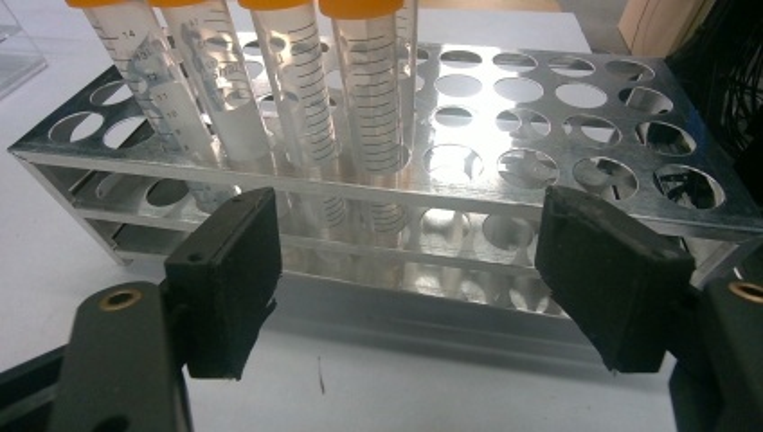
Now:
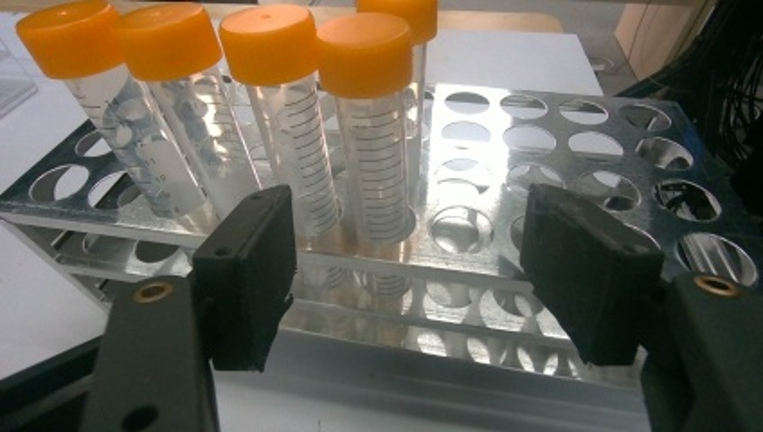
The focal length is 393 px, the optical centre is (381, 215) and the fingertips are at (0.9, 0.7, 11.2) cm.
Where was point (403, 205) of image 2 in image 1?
[398, 137]
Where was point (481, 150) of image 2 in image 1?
[473, 97]
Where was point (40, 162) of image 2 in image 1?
[58, 110]
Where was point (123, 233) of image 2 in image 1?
[136, 169]
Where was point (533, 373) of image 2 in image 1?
[526, 312]
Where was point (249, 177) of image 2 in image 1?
[253, 110]
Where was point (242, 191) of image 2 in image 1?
[247, 124]
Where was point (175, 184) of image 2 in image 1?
[185, 122]
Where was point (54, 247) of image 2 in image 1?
[72, 192]
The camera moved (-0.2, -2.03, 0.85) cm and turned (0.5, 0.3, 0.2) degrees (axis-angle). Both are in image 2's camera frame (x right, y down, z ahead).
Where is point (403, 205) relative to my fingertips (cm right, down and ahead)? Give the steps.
Same point in image 1: (398, 137)
Lens distortion: small
Corrected for the turn = (398, 137) rotated by (-0.5, -0.3, -0.2) degrees = (396, 141)
Parallax in y = 141 - 205 = -64 px
Pixels from centre = 141 - 215 = -74 px
Depth = (focal length * move down - pixels from centre * move ahead) / parallax = (393 * (-2.03) - (-74) * 0.85) / (-64) = (-797.79 - (-62.9)) / (-64) = -734.89 / (-64) = 11.5 cm
Right of the camera = (x - centre x) * depth / focal length = (403 - 381) * 11.5 / 393 = 0.6 cm
Down from the camera = (y - centre y) * depth / focal length = (205 - 215) * 11.5 / 393 = -0.3 cm
From the fingertips = (right, down, depth) - fingertips = (0.6, -0.3, 11.5) - (0.9, 0.7, 11.2) = (-0.3, -1.0, 0.3) cm
Would the fingertips close on that exact spot? maybe
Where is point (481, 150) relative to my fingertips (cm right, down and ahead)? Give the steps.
Same point in image 1: (473, 97)
Lens distortion: small
Corrected for the turn = (473, 97) rotated by (-0.5, -0.3, -0.2) degrees = (470, 101)
Parallax in y = 101 - 150 = -49 px
Pixels from centre = 101 - 215 = -114 px
Depth = (focal length * move down - pixels from centre * move ahead) / parallax = (393 * (-2.03) - (-114) * 0.85) / (-49) = (-797.79 - (-96.9)) / (-49) = -700.89 / (-49) = 14.3 cm
Right of the camera = (x - centre x) * depth / focal length = (481 - 381) * 14.3 / 393 = 3.6 cm
Down from the camera = (y - centre y) * depth / focal length = (150 - 215) * 14.3 / 393 = -2.4 cm
From the fingertips = (right, down, depth) - fingertips = (3.6, -2.4, 14.3) - (0.9, 0.7, 11.2) = (2.7, -3.1, 3.1) cm
Would the fingertips close on that exact spot? no
